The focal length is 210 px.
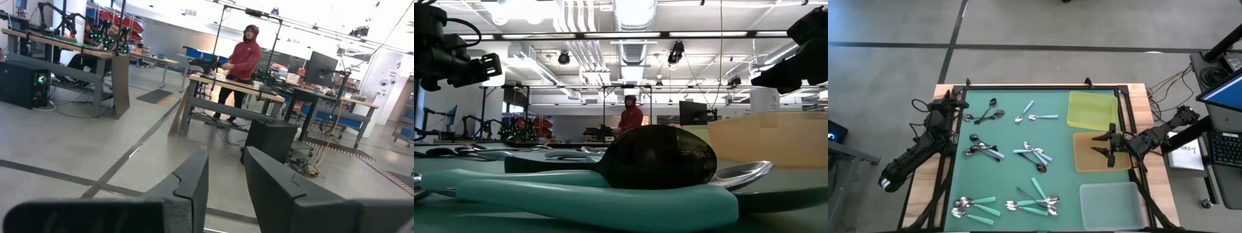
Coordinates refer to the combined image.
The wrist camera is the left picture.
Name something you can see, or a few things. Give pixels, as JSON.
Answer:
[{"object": "red hoodie", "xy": [242, 58]}]

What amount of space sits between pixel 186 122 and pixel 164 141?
0.486 metres

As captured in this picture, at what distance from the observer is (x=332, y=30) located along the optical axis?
428.6 centimetres

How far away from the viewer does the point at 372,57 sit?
435.0 centimetres

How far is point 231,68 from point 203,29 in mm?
2131

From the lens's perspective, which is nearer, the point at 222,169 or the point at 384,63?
the point at 222,169

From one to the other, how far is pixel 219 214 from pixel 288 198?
1706mm

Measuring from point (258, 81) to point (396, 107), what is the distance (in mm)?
3963

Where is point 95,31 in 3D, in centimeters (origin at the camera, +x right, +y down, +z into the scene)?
(-155.2, -119.1, 283.9)

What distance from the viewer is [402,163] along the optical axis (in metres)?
3.957

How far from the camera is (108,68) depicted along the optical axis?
115.78 inches

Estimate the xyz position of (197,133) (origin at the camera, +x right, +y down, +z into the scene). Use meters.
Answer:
(-0.172, 0.219, 3.033)

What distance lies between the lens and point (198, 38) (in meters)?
4.459

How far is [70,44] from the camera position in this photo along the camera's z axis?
92.48 inches

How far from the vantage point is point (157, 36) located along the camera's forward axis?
449.5 centimetres

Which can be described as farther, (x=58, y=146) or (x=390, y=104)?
(x=390, y=104)

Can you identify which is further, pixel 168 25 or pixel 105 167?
pixel 168 25

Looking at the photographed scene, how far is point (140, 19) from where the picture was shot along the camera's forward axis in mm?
4456
